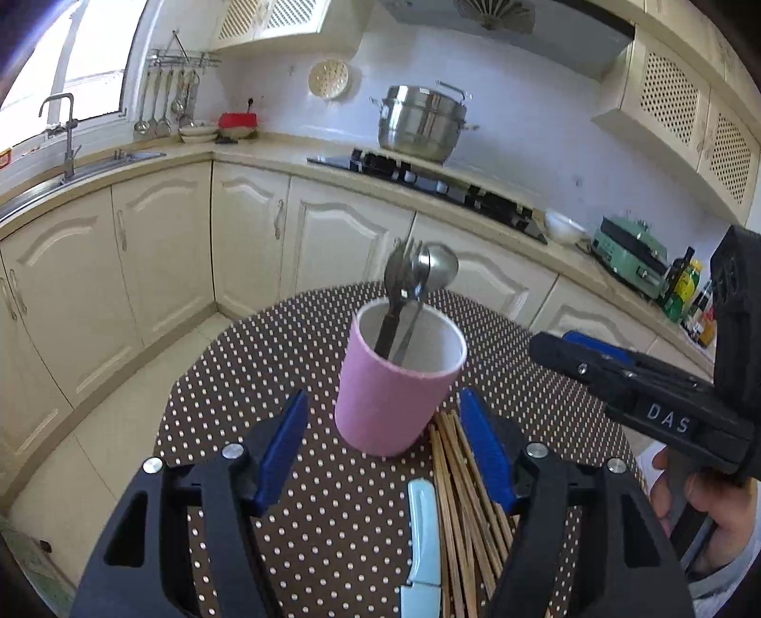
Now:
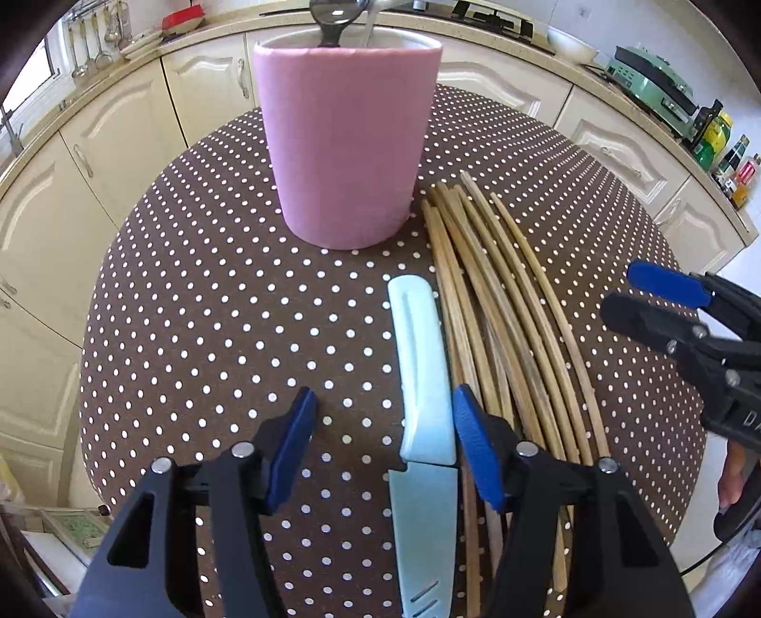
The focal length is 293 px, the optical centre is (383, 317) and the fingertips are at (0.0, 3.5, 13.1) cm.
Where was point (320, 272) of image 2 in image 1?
[361, 469]
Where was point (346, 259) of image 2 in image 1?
[378, 464]
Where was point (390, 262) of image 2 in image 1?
[405, 468]
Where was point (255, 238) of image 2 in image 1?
[315, 435]
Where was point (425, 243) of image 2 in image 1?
[428, 455]
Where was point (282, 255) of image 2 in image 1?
[336, 452]
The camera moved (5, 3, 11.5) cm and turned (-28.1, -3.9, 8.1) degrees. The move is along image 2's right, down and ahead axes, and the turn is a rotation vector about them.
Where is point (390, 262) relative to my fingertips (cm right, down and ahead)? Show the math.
Match in image 1: (405, 468)
Lens distortion: too large to triangulate
Depth ≈ 14.4 cm
Right of the camera = (x − centre x) × depth ÷ focal length = (390 − 383) × 14.4 ÷ 293 = 0.3 cm
Down from the camera = (y − centre y) × depth ÷ focal length = (262 − 317) × 14.4 ÷ 293 = -2.7 cm
Offset = (right, down, depth) − fingertips = (0.3, -2.7, 14.4) − (0.0, 3.5, 13.1) = (0.3, -6.2, 1.3) cm
Would closing now pinch that exact spot? no
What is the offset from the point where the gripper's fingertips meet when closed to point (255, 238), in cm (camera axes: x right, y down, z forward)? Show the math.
Match in image 1: (315, 435)
Lens distortion: too large to triangulate
Depth ≈ 14.4 cm
Right of the camera ≈ -6.9 cm
Down from the camera ≈ -4.3 cm
Offset = (right, down, depth) − fingertips = (-6.9, -4.3, 14.4) − (0.0, 3.5, 13.1) = (-6.9, -7.8, 1.3) cm
Would closing now pinch that exact spot? no
